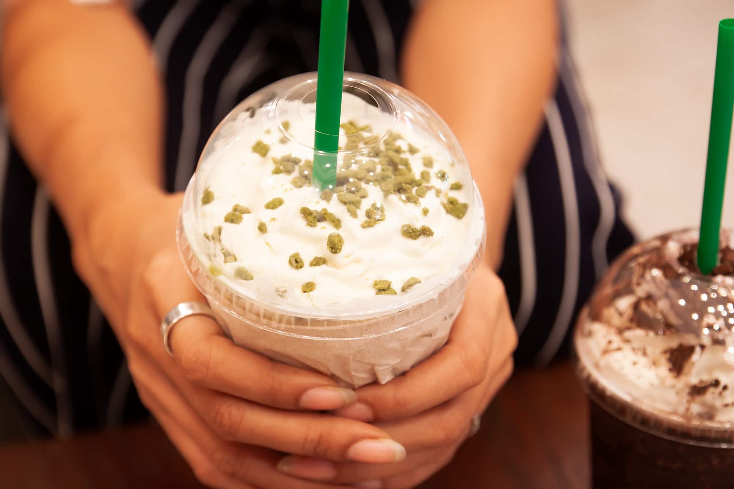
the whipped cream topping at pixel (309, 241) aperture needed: 9 centimetres
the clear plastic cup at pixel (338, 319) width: 10 centimetres
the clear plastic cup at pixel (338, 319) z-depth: 32 centimetres
